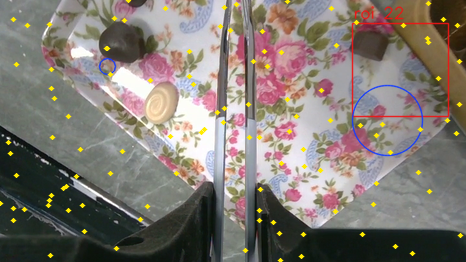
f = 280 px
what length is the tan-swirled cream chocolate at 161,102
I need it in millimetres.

38

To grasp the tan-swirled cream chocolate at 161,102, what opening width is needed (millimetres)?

26

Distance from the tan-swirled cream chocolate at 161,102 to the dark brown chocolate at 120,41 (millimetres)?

56

